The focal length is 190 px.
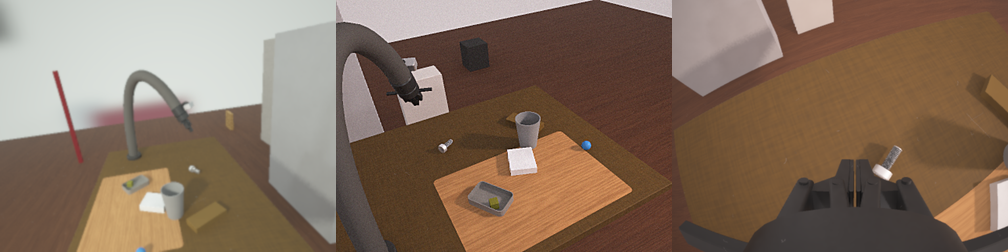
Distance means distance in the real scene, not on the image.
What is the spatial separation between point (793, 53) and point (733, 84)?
0.562m

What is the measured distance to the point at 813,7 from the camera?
4.052 ft

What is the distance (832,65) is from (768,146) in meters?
0.192

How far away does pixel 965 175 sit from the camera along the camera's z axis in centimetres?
29.0

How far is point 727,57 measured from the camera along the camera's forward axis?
3.734 feet

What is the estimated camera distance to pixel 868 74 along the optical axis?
0.344m

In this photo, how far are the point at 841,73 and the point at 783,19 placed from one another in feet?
5.094

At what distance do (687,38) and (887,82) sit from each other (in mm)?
1202

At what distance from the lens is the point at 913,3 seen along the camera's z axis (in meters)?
1.523

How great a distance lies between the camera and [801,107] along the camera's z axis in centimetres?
33.4

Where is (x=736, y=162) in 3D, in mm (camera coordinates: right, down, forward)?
(-190, 70, 315)

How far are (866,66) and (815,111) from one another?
128 millimetres

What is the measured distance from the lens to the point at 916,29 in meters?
0.367

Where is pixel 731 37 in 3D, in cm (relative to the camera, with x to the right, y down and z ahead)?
(-71.1, -54.0, 100.0)

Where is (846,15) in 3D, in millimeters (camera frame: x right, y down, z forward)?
(46, -967, 1495)

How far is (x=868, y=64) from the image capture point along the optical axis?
34.9cm

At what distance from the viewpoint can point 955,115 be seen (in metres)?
0.317
